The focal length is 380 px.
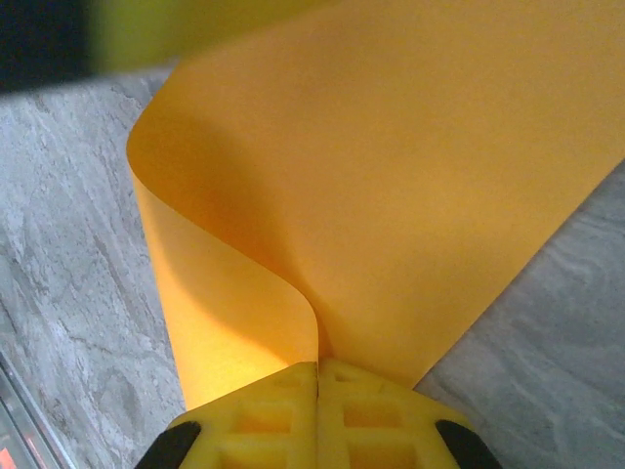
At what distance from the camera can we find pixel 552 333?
0.216 feet

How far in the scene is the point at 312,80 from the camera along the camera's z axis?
0.08 m

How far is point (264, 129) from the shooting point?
3.62 inches

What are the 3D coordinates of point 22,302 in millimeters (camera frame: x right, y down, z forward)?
(-160, 37, 208)

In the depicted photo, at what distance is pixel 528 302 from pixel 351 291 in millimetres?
35

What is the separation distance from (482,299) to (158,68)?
0.11 m

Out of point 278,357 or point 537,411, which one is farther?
point 278,357

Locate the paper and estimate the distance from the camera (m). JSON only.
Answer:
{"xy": [410, 195], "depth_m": 0.074}

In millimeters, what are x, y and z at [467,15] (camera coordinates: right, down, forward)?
(26, -37, 64)

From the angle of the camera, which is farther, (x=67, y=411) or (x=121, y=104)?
(x=67, y=411)

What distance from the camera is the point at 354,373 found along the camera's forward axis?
8.2cm

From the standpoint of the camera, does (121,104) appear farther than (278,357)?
Yes

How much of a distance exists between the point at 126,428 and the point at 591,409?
167 millimetres

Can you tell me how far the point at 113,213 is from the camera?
0.14 m

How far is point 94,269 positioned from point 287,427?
0.404 ft

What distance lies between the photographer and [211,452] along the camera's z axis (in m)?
0.06

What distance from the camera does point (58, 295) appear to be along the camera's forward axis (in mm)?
181

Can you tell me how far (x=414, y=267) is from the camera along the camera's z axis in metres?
0.08
